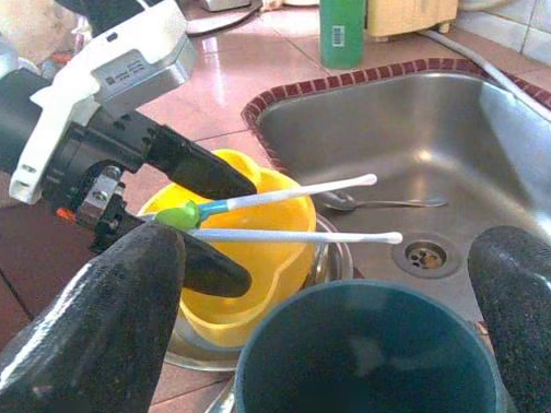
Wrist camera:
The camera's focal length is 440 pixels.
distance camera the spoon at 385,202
Roughly 24.6 inches.
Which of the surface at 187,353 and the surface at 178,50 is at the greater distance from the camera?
The surface at 187,353.
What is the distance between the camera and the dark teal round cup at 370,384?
Roughly 7.9 inches.
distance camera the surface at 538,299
Roughly 2.8 inches.
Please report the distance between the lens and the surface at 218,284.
Roughly 8.6 inches.
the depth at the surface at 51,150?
Roughly 7.5 inches.
